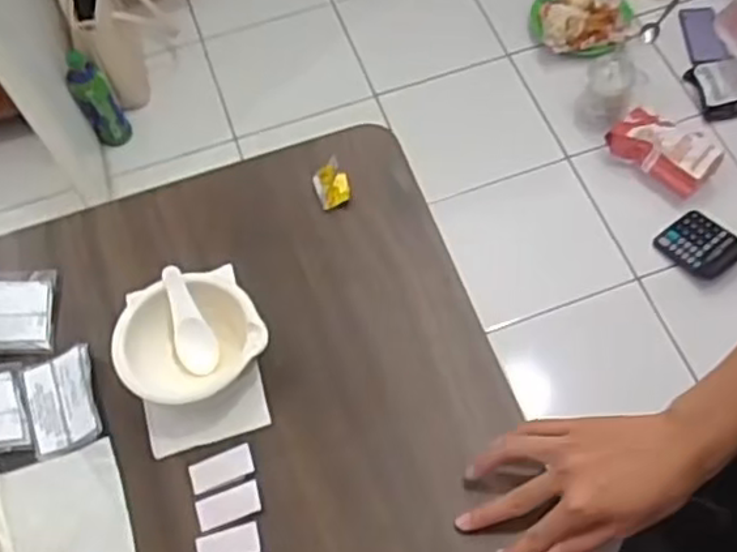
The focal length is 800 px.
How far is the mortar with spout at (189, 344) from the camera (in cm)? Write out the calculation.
Edges: (112, 335), (268, 335)
Physical size ≈ 11.3 cm
Size in the image = 268 − 112 = 156 px
Distance = focal length × physical size / size in the image = 800 × 11.3 / 156 = 57.9 cm
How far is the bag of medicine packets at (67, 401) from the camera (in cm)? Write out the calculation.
Edges: (53, 357), (72, 451)
Physical size ≈ 6.9 cm
Size in the image = √((72 − 53)² + (451 − 357)²) = 96 px
Distance = focal length × physical size / size in the image = 800 × 6.9 / 96 = 57.5 cm
